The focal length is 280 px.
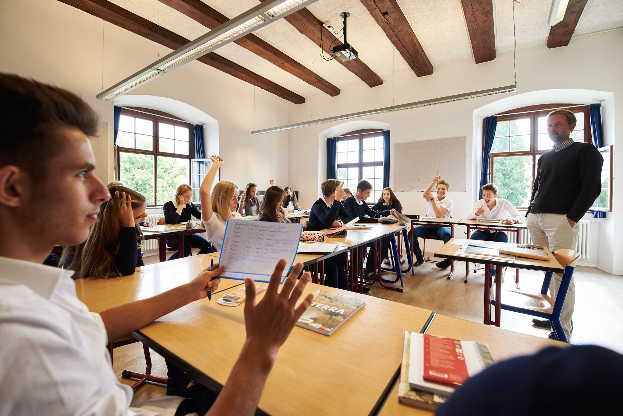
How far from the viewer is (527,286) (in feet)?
12.5

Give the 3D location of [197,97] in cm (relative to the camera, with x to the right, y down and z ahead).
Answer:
(-248, -239, 610)

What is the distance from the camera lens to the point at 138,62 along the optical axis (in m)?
5.07

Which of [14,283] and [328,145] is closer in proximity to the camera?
[14,283]

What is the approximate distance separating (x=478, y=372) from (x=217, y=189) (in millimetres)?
2811

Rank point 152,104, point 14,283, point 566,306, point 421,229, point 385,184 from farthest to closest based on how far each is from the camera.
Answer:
point 385,184
point 152,104
point 421,229
point 566,306
point 14,283

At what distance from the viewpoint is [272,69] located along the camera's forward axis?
628 cm

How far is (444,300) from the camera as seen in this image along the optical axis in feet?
10.8

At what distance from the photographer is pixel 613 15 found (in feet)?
13.8

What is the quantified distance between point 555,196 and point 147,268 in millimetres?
3261

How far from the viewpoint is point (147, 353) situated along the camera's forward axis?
1.88 metres

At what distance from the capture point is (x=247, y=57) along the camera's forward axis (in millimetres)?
5734

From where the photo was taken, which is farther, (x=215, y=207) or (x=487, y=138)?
(x=487, y=138)

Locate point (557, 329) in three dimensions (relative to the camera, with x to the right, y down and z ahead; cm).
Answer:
(148, 73, 169)

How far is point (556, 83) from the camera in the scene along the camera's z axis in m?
4.95

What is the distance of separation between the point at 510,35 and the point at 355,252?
15.9 ft

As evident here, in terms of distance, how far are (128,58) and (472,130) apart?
6627mm

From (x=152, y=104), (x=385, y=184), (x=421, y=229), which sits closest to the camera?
(x=421, y=229)

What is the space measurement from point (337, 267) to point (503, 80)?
520 centimetres

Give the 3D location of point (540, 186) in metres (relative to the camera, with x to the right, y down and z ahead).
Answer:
(2.13, -0.20, 2.60)

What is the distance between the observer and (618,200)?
450 cm

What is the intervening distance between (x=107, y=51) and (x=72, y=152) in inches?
226
